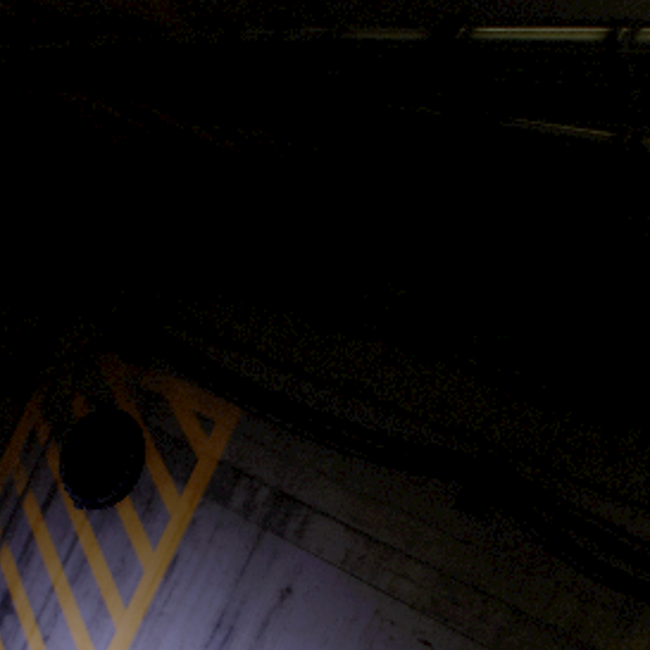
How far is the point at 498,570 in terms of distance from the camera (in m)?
4.53

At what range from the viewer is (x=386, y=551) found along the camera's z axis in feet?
15.8

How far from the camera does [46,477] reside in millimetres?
6161

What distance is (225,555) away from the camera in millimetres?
5252

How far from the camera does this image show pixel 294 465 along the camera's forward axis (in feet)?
17.5

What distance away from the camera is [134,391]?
6125mm

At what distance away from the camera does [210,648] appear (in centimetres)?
501

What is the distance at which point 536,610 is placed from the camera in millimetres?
4355

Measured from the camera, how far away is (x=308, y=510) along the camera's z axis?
5.14 m
